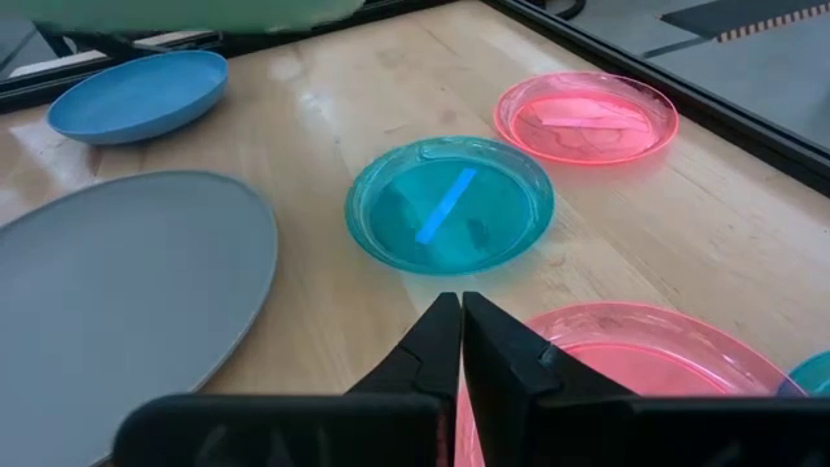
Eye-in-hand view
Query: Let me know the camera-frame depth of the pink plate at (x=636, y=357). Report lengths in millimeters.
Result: The pink plate at (x=636, y=357) sits about 226 millimeters away.
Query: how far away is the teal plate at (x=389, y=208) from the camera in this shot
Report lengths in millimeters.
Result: Roughly 336 millimeters.
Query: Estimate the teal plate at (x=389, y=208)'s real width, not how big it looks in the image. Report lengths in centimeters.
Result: It's about 15.8 centimeters across.
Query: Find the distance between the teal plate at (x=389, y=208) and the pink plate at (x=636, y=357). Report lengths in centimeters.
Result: approx 19.9 centimeters
